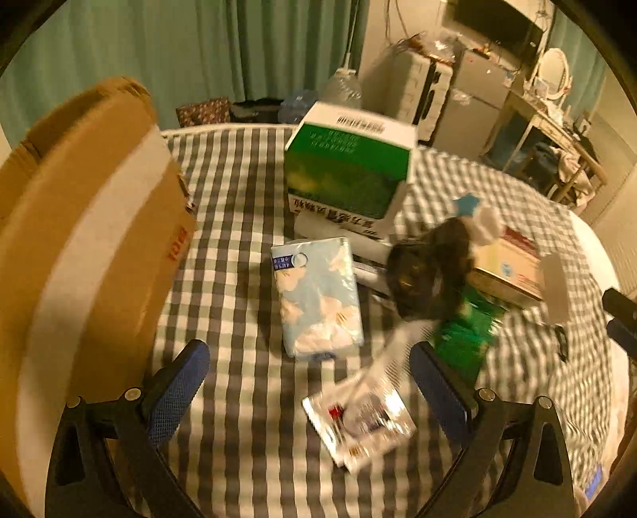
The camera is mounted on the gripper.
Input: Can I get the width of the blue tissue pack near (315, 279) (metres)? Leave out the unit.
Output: 0.049
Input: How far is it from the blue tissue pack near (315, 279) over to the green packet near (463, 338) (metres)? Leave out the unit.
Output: 0.117
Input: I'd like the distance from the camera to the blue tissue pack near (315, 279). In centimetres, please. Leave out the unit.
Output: 14.9
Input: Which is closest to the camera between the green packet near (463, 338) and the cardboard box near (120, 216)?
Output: cardboard box
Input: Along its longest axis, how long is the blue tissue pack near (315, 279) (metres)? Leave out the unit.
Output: 0.077
